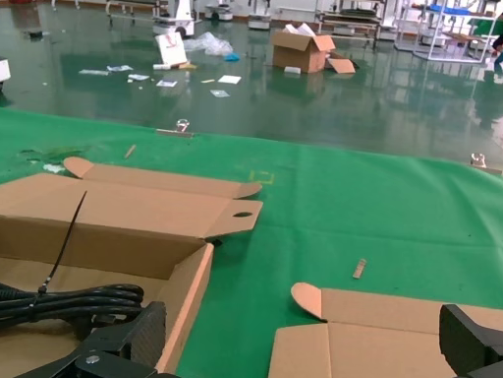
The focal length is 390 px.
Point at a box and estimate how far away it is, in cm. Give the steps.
Pixel: (301, 51)
Edges: (274, 50), (325, 54)
Apparent size = √((325 − 274)² + (54 − 50)²) = 51 px
Actual size ≈ 53.8 cm
Depth = focal length × actual size / apparent size = 390 × 53.8 / 51 = 411.4 cm
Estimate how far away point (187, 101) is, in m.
3.15
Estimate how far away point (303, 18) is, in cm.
559.3
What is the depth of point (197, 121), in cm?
283.4
